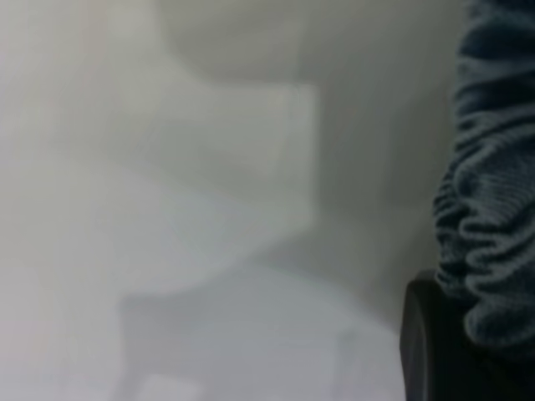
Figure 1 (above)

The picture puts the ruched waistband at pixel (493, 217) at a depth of ten centimetres.
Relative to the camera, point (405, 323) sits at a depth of thirteen centimetres.
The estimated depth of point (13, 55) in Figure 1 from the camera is eleven centimetres.
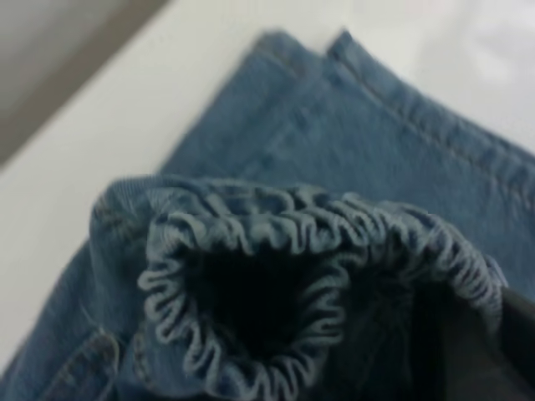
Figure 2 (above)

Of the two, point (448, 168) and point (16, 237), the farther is point (448, 168).
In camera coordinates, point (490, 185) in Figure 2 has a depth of twenty-nine centimetres.
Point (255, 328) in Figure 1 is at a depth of thirteen centimetres.
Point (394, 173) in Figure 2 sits twenty-eight centimetres from the camera.
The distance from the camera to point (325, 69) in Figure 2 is twenty-nine centimetres.
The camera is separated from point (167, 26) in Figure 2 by twenty-eight centimetres.
